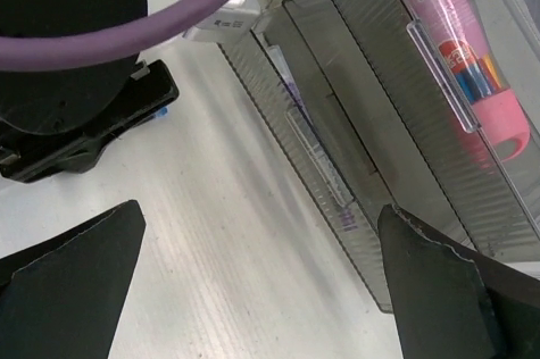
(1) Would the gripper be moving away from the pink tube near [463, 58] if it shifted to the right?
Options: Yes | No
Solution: No
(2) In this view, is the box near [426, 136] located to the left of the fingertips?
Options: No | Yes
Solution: No
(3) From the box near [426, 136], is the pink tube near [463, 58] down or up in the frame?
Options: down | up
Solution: up
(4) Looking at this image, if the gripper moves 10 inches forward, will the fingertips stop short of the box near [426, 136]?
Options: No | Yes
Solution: No
